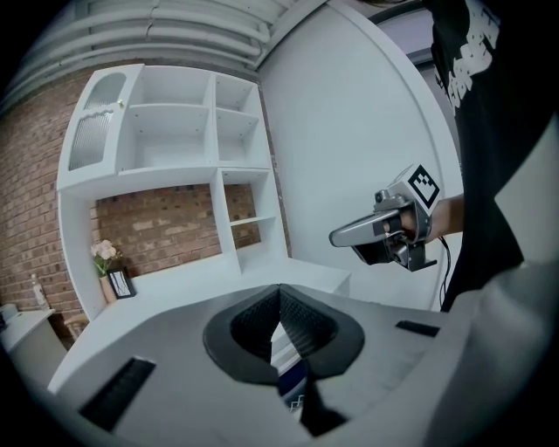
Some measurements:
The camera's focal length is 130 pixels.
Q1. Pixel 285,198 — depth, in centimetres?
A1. It's roughly 112.9 centimetres from the lens.

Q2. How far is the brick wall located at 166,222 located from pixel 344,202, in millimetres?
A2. It's about 1040 millimetres.

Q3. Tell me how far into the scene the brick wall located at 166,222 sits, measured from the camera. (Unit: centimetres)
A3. About 61.4 centimetres.

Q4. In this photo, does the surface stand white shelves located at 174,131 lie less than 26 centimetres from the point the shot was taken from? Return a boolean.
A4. false

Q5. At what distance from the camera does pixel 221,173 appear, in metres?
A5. Its depth is about 0.529 metres.

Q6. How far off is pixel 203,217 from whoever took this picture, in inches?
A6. The camera is 29.6 inches from pixel 203,217.

